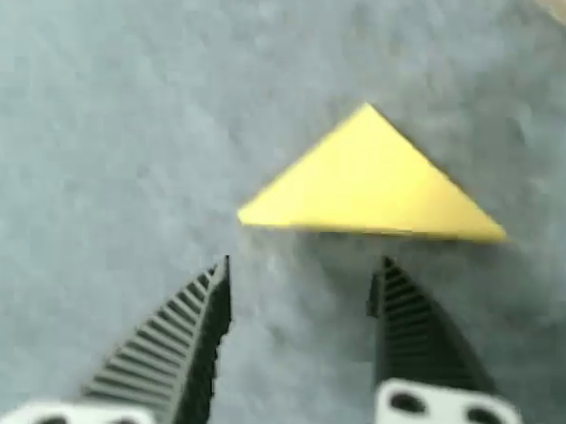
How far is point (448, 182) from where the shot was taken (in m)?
0.134

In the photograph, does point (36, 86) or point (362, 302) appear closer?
point (362, 302)

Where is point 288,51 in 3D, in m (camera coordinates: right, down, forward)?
(0.002, -0.065, 0.174)

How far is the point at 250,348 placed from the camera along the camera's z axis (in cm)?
15.2

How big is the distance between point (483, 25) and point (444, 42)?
1.3 centimetres

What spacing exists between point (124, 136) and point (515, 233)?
160 mm

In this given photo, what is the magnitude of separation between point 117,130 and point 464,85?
0.146m

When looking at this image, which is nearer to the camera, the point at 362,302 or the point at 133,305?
the point at 362,302

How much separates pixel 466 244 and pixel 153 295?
0.377ft

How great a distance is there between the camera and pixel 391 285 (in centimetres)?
11.0

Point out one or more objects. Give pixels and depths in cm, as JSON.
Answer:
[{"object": "yellow triangle", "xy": [375, 180], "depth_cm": 14.0}]

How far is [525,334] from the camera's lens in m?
0.128

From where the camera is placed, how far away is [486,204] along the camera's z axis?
0.454 ft

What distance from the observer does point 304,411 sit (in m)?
0.142

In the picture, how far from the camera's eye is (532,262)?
0.131 meters

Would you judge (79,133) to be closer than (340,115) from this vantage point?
No

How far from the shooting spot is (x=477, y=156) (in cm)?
14.2

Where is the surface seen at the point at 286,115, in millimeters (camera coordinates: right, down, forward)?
(1, -38, 168)
